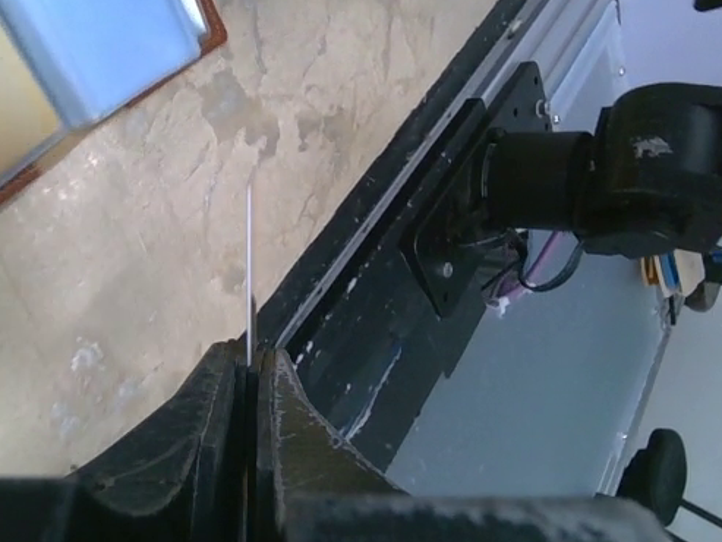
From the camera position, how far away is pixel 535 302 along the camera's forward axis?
53.7 cm

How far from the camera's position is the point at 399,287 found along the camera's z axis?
0.37 m

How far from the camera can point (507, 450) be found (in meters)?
0.53

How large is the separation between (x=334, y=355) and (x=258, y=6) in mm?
175

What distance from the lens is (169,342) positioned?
249 millimetres

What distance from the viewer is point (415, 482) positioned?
412mm

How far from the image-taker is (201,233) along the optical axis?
25.7cm

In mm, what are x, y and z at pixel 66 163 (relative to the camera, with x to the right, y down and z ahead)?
(-101, -37, 204)

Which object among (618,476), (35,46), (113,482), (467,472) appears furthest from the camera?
(618,476)

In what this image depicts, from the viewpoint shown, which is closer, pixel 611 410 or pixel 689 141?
pixel 689 141

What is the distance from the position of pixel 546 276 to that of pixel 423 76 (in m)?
0.21

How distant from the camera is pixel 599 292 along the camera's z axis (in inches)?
26.21

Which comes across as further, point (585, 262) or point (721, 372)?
point (721, 372)

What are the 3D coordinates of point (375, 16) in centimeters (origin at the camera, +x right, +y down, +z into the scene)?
(0.7, -13.5, 33.3)

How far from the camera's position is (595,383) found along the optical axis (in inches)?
27.34

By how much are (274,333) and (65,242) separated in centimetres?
11.8

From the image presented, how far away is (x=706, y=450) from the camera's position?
254.3cm

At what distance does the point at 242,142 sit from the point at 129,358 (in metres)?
0.10

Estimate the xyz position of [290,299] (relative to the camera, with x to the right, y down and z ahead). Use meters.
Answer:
(-0.035, 0.014, 0.308)

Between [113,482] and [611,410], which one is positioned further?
[611,410]

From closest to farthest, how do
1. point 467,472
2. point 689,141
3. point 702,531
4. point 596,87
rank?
1. point 689,141
2. point 467,472
3. point 596,87
4. point 702,531

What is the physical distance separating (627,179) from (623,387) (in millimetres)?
512

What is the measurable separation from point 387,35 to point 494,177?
113mm
